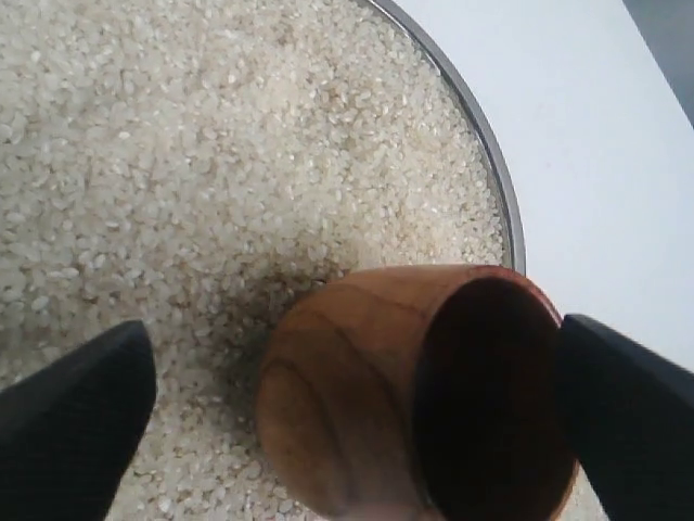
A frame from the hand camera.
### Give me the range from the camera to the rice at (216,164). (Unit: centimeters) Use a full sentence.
Measured from the camera, the rice at (216,164) is 17 centimeters away.

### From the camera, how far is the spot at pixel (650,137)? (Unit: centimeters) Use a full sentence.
The range from the camera to the spot at pixel (650,137) is 35 centimeters.

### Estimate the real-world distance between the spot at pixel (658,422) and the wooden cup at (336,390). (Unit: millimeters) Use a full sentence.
The spot at pixel (658,422) and the wooden cup at (336,390) sit about 63 millimeters from each other.

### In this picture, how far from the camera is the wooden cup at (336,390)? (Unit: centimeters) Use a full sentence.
From the lens, the wooden cup at (336,390) is about 12 centimeters away.

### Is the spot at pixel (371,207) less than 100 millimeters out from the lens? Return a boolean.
False

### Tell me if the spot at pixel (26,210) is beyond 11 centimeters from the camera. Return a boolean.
True

